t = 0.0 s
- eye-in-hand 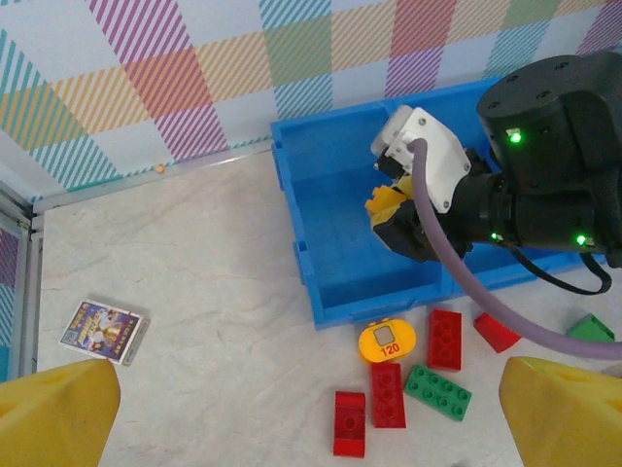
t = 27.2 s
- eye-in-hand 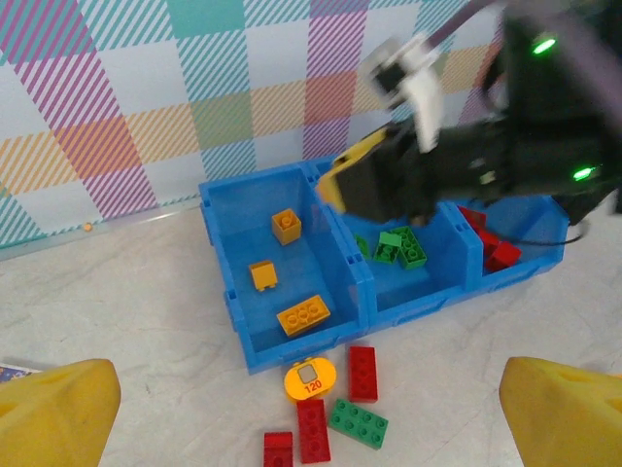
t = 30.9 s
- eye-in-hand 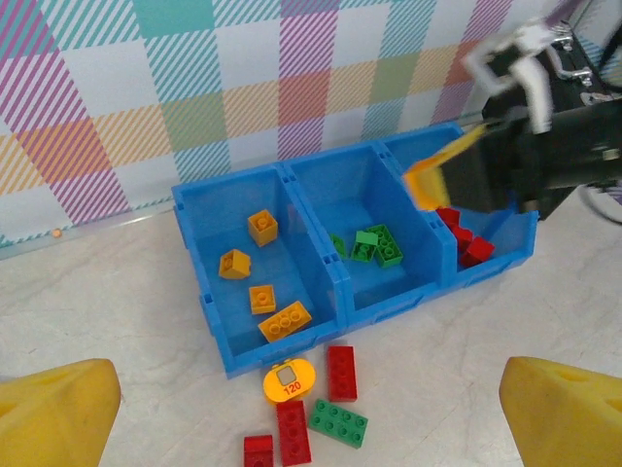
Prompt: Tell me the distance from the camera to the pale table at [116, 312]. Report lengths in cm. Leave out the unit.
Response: 51.0

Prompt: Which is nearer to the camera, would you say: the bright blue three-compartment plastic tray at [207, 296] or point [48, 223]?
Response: bright blue three-compartment plastic tray at [207, 296]

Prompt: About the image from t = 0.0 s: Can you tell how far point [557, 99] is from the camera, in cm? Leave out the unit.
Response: 19.3

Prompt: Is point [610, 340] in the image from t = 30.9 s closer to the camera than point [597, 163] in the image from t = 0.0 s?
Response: No

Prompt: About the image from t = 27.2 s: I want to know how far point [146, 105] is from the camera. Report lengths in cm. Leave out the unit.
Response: 50.3

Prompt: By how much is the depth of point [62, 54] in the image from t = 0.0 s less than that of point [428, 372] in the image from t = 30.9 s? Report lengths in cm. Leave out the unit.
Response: 7.2

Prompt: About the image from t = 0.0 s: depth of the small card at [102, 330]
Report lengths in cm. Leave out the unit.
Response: 45.5

